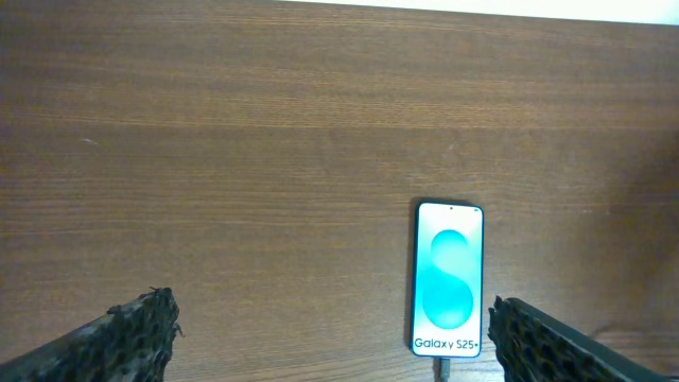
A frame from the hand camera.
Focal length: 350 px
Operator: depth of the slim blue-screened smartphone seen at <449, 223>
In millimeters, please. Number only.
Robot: 371
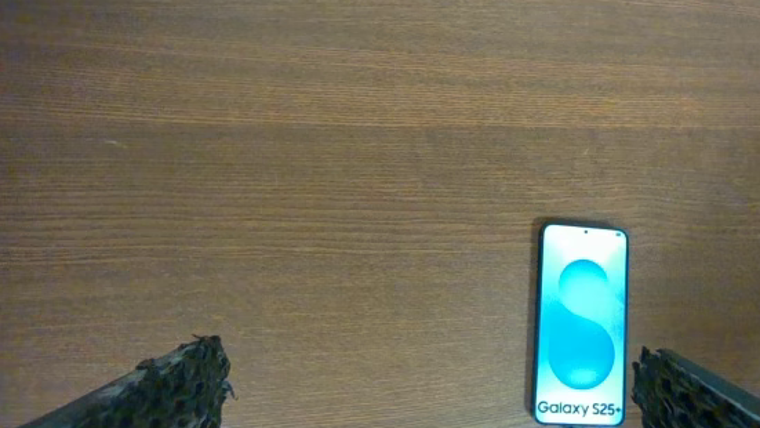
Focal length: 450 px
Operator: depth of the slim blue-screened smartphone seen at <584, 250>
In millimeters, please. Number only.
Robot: 370
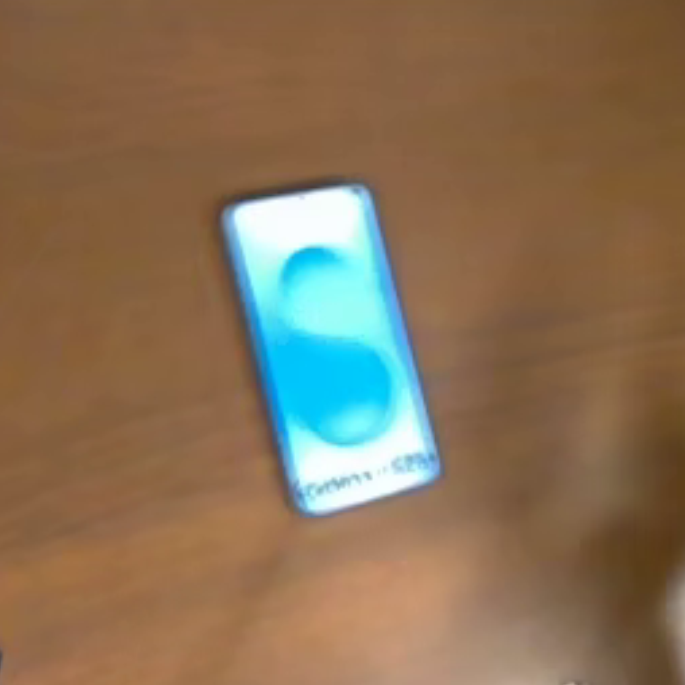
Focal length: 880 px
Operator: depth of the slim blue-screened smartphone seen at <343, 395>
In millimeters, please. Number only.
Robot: 446
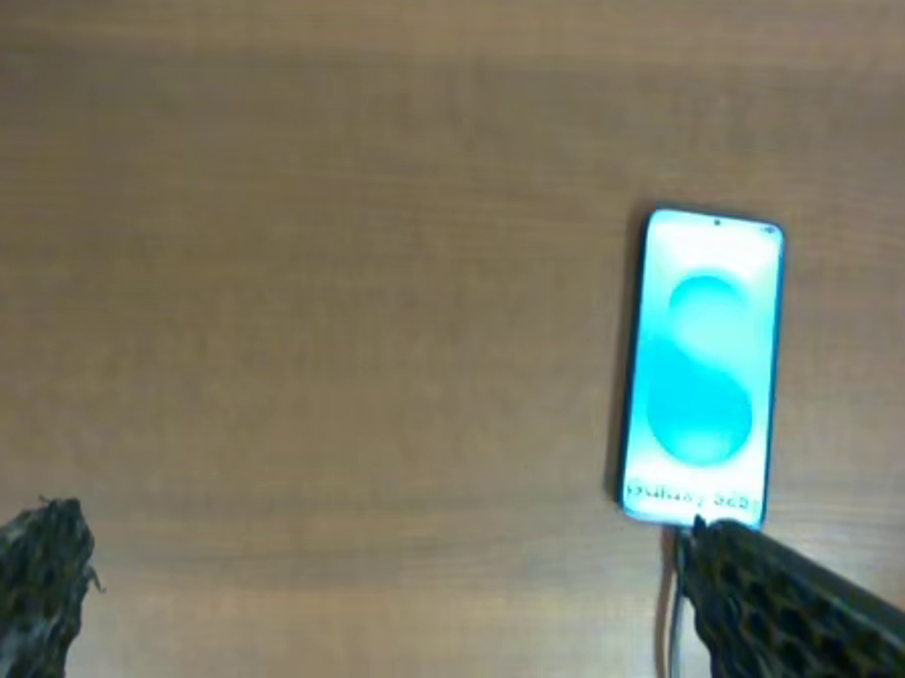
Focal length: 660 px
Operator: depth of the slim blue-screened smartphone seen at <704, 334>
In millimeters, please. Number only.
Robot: 340
